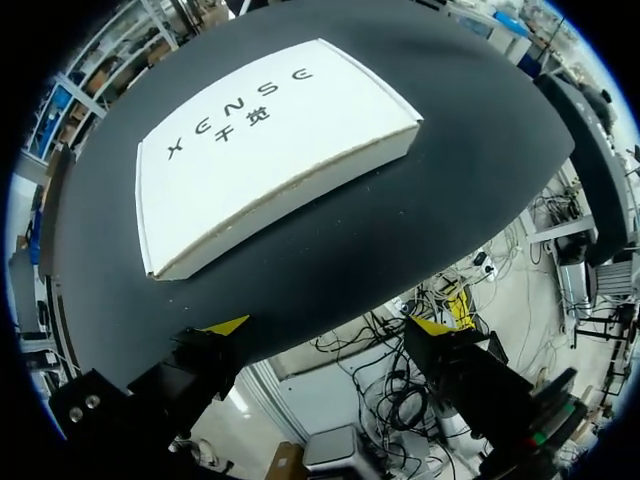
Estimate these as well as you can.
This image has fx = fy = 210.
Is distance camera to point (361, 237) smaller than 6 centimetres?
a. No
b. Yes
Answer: a.
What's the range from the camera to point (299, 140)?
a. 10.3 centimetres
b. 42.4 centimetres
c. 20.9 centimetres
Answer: a.
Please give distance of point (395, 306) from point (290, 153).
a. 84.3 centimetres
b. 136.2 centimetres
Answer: a.
